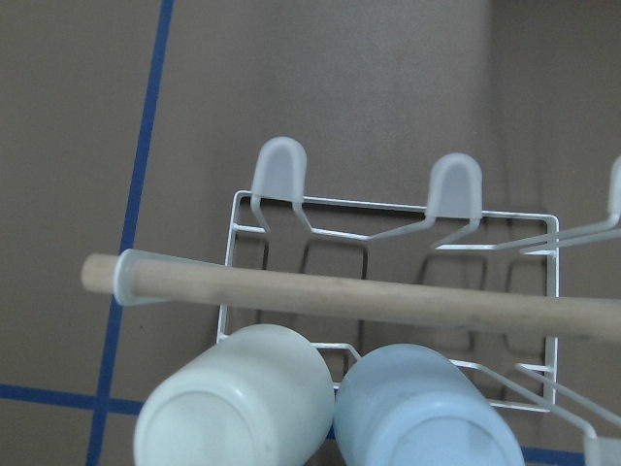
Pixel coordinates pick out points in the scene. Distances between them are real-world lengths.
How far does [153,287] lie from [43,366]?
0.237m

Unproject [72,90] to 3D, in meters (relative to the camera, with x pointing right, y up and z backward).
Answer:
(-0.189, 0.111, -0.354)

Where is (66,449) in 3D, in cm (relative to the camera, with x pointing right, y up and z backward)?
(-17.5, -15.5, -31.9)

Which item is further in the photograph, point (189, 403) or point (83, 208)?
point (83, 208)

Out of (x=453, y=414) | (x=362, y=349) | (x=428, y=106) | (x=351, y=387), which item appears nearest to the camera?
(x=453, y=414)

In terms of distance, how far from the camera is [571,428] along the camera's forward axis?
1.001ft

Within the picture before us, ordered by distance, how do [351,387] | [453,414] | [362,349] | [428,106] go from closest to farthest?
[453,414] → [351,387] → [362,349] → [428,106]

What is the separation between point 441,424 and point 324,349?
164mm

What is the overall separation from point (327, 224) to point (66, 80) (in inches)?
9.35

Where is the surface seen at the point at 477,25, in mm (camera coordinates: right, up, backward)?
(128, 158, -344)

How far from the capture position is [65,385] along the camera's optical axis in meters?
0.324

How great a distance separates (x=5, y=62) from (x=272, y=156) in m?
0.315

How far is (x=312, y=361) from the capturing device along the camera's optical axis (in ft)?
0.743

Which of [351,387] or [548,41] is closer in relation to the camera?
[351,387]

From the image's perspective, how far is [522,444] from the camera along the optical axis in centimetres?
30.5

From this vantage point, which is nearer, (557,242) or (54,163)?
(557,242)

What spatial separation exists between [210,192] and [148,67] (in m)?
0.114

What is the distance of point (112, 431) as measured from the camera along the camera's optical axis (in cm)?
31.9

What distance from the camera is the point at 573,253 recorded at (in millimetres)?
319

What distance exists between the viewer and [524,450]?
30.4 centimetres

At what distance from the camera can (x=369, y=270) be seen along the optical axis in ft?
1.063

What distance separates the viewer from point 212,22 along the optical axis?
355mm

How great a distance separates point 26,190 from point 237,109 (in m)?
0.174
